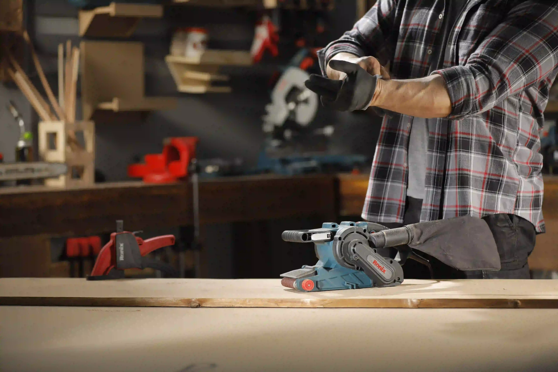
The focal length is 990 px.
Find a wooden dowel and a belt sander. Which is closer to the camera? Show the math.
Wooden dowel: pixel (43, 78), depth ≈ 395.3 cm
Belt sander: pixel (374, 252), depth ≈ 238.8 cm
Compare the depths: 238.8 < 395.3
Closer to the camera: belt sander
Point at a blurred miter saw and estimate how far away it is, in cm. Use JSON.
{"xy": [298, 129], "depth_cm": 456.1}
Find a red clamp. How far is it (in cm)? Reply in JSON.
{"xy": [128, 254], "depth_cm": 260.5}
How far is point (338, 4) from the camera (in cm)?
478.0
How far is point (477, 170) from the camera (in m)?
2.579
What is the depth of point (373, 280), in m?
2.400
